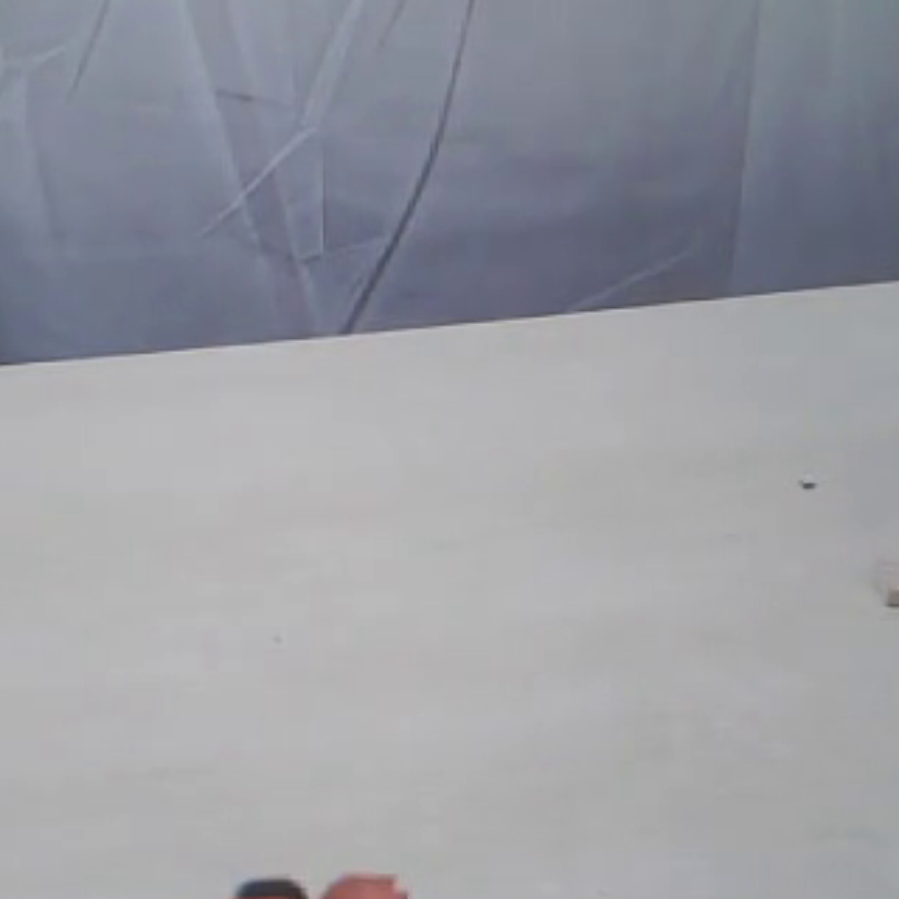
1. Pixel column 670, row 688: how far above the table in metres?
0.000
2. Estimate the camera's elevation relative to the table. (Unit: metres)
0.265
